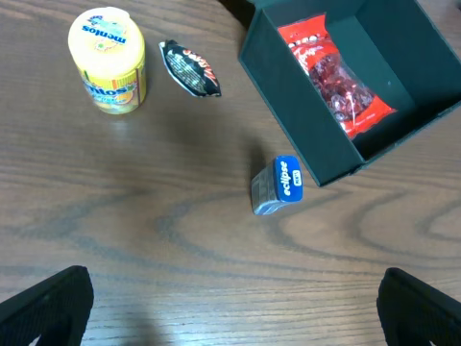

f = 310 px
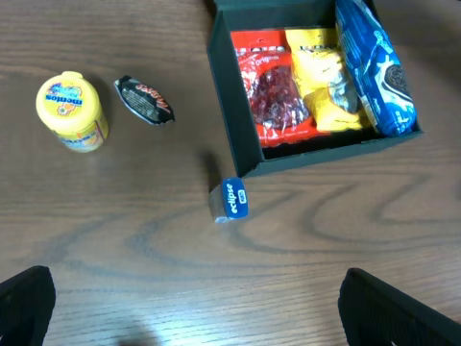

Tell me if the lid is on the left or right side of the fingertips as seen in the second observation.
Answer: left
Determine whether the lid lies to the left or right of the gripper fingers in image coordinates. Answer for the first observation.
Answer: left
